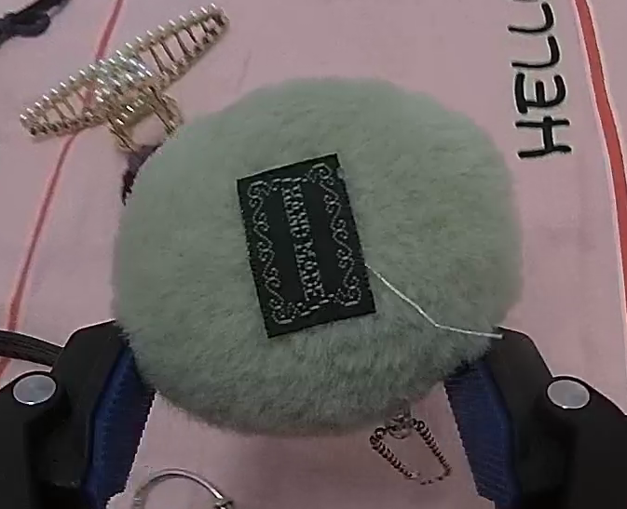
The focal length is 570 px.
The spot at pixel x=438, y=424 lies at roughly 180 mm from the camera.
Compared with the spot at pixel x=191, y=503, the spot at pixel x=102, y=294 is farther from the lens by 38 mm.
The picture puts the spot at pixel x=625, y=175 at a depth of 199 mm.
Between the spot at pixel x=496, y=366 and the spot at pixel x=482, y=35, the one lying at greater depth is the spot at pixel x=482, y=35.
